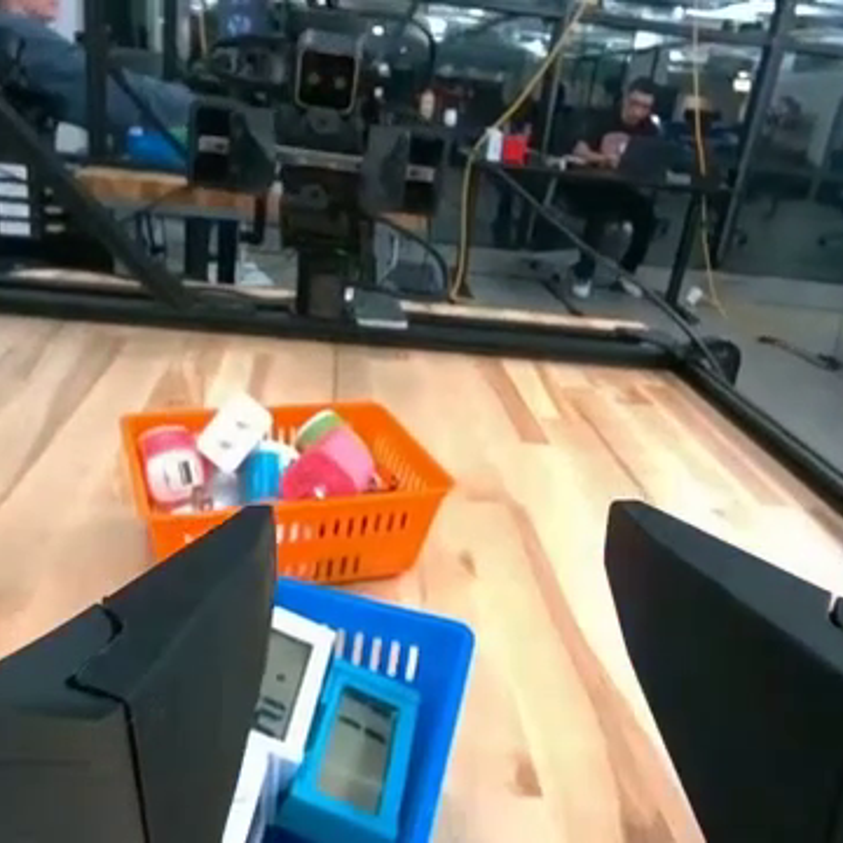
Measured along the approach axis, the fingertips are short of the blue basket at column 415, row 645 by 5.5 in.
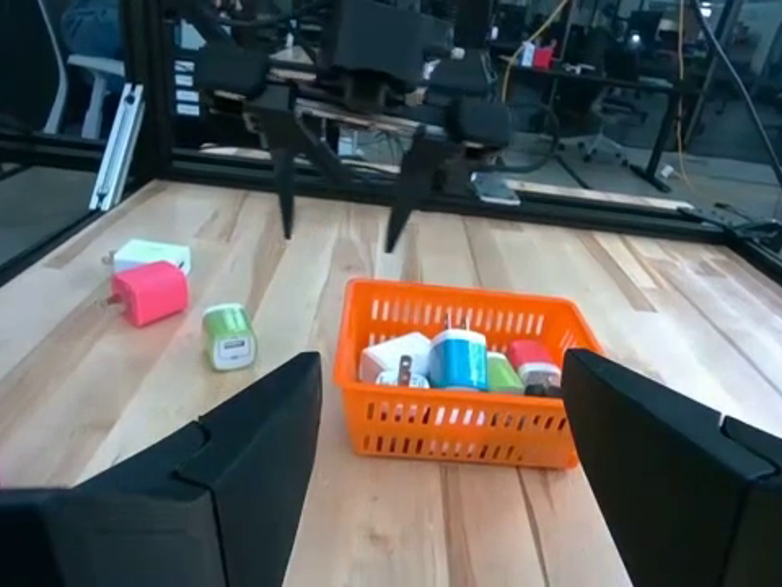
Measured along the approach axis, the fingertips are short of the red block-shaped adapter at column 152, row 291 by 9.6 in.
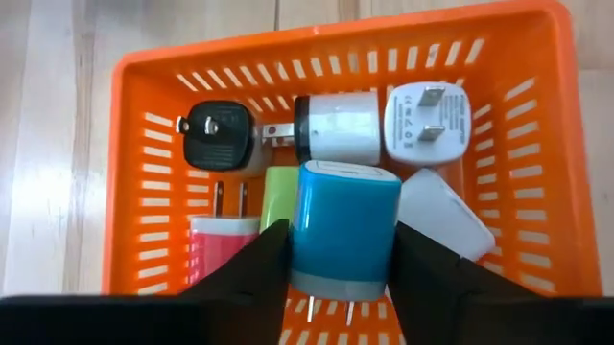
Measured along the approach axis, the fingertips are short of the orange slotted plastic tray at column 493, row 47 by 0.5 in.
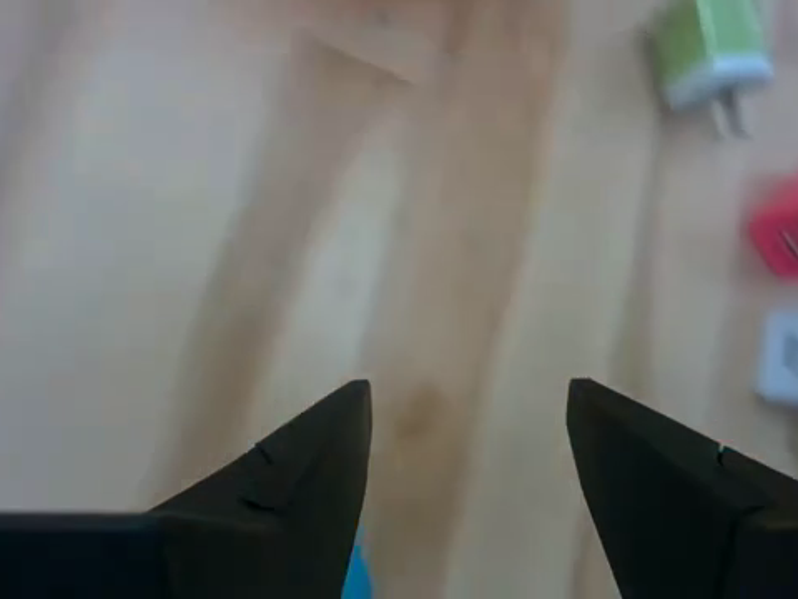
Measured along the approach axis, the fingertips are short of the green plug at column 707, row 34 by 3.7 in.
